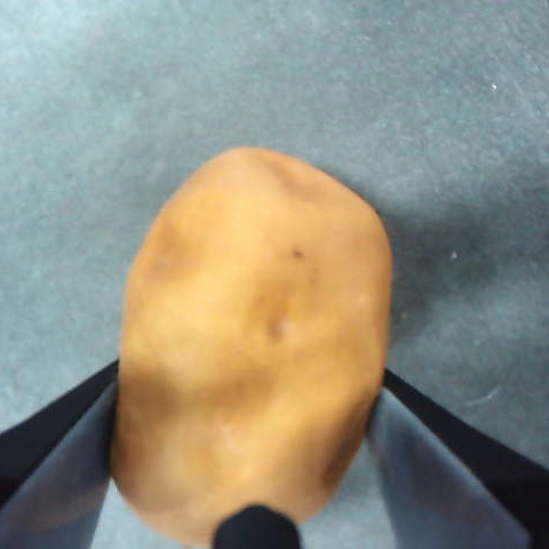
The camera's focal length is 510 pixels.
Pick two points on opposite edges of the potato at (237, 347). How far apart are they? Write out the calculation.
Real size ≈ 5.5 cm
Edges: (120, 338), (386, 359)
Apparent size = √((386 - 120)² + (359 - 338)²) = 267 px
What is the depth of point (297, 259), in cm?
9.8
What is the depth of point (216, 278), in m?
0.094
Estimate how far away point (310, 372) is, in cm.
9.5
